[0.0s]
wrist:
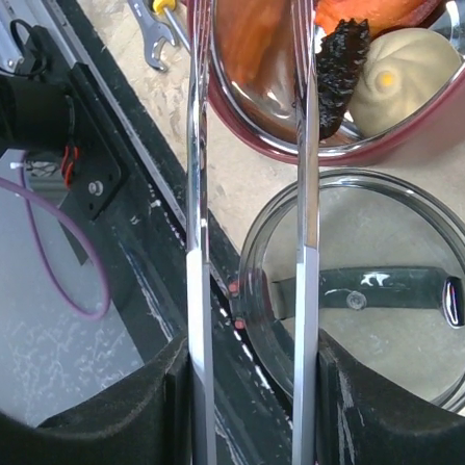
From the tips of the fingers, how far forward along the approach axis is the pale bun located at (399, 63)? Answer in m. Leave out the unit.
0.132

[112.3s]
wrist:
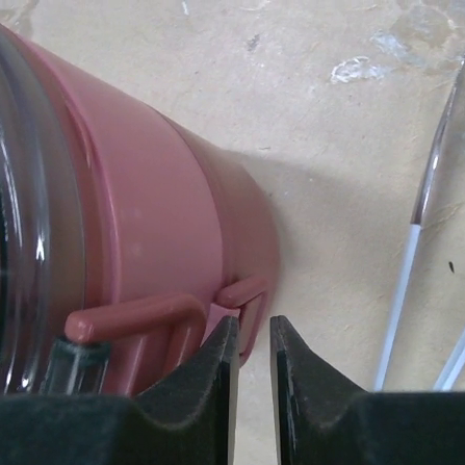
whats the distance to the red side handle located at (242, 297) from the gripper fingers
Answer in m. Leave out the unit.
0.024

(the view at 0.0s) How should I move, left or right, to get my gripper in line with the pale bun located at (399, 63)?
right

